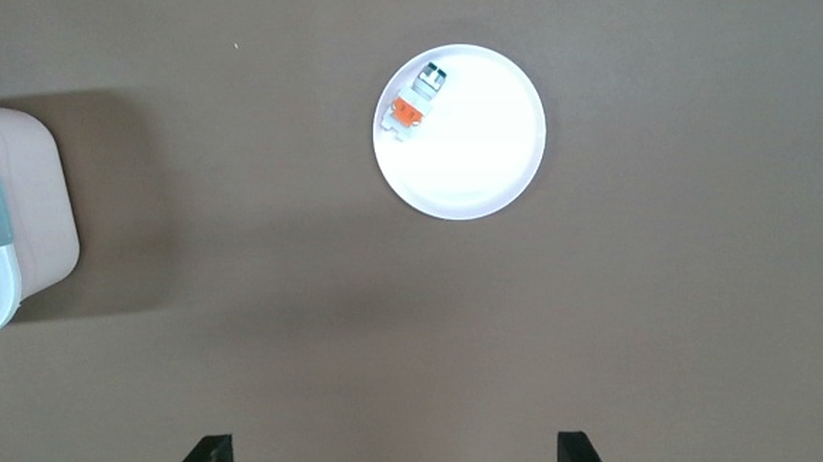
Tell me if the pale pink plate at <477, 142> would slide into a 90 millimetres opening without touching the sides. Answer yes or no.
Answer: no
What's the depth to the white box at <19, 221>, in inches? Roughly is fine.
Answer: The camera is 21 inches from the white box at <19, 221>.
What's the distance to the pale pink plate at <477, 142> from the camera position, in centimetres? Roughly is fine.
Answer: Approximately 60 centimetres.
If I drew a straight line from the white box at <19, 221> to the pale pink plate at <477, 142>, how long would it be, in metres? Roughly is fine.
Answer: 0.46 metres
